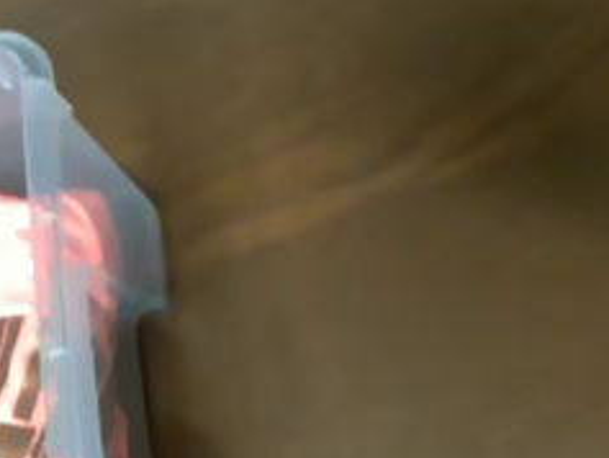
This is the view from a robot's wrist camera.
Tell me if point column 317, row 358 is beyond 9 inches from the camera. yes
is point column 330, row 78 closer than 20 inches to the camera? yes
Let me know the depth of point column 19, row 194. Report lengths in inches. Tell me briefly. 15.9 inches.
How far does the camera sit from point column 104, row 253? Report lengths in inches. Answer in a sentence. It's 14.2 inches away.
